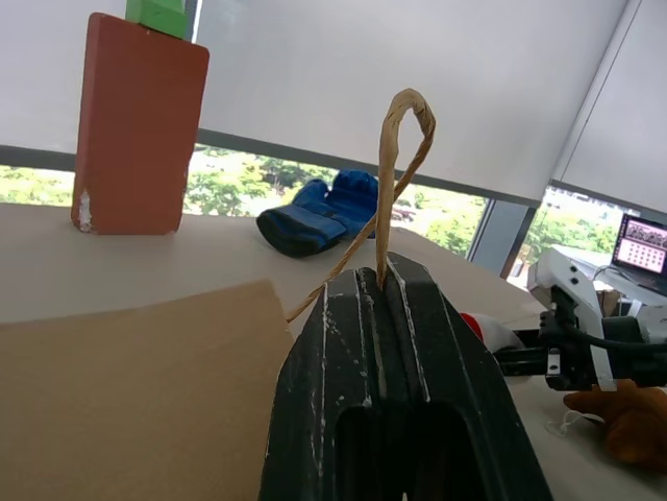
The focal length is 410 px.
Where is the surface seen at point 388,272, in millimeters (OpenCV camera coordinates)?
(11, 5, 82)

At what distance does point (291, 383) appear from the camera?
0.062 metres

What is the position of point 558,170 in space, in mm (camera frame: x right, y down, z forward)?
(793, -276, 1458)

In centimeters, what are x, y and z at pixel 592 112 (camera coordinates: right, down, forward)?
(88.4, -46.7, 140.6)

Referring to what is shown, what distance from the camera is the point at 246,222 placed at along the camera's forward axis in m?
0.669

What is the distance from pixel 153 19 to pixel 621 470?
580 mm

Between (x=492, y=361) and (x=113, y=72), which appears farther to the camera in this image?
(x=113, y=72)

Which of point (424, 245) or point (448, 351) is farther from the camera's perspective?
point (424, 245)

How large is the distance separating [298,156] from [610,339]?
69.1 cm

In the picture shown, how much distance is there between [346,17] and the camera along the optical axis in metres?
0.803

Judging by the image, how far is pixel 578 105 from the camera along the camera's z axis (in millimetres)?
1359

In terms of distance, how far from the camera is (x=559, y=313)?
29.7cm

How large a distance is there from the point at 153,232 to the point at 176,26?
0.237m

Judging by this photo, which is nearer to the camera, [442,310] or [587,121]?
[442,310]

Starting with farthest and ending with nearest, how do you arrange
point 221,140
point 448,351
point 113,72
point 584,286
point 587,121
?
point 587,121, point 221,140, point 113,72, point 584,286, point 448,351

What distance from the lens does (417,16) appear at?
88.7cm

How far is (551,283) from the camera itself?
11.37 inches

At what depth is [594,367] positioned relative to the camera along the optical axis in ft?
0.957

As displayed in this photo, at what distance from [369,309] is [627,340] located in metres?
0.305

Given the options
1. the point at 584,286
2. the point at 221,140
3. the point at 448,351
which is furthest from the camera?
the point at 221,140

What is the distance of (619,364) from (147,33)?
0.509 meters

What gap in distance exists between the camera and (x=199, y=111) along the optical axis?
480 mm
